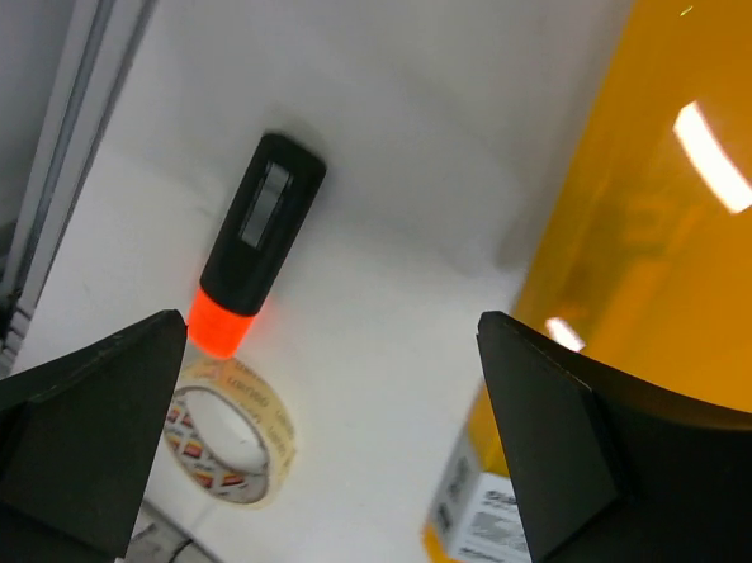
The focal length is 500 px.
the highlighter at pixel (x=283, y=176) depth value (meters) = 0.158
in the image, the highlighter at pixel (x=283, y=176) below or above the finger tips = above
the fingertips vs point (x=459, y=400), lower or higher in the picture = higher
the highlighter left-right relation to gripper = left
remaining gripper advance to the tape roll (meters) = 0.022
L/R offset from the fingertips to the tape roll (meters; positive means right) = -0.050
